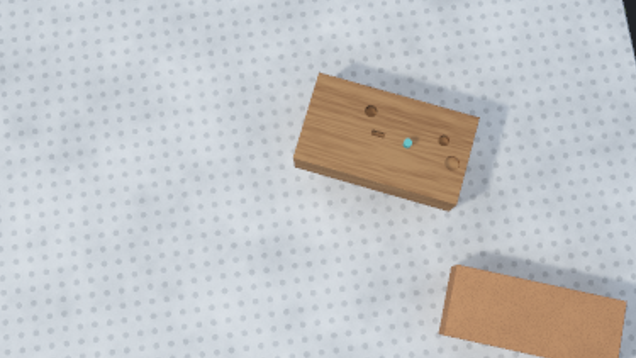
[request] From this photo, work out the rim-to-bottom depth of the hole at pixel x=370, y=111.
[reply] about 10 millimetres
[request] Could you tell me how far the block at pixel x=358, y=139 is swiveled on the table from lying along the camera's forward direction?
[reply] about 69 deg
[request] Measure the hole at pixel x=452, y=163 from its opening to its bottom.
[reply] about 6 millimetres
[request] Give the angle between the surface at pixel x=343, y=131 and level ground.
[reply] about 0 deg
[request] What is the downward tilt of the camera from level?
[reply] about 81 deg
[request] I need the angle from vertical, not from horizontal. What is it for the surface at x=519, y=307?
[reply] about 90 deg
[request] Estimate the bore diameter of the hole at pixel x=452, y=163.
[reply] about 13 millimetres
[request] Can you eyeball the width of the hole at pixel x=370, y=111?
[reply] about 11 millimetres
